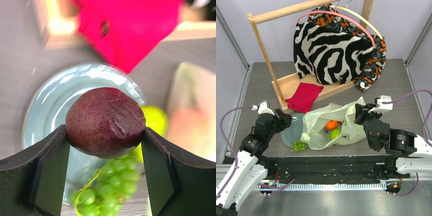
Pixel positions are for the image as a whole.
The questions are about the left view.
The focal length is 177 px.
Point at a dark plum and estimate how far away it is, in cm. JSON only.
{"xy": [105, 120], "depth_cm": 11.6}
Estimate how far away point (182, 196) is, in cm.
6.8
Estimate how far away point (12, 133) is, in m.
0.23
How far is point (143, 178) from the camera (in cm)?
33.4
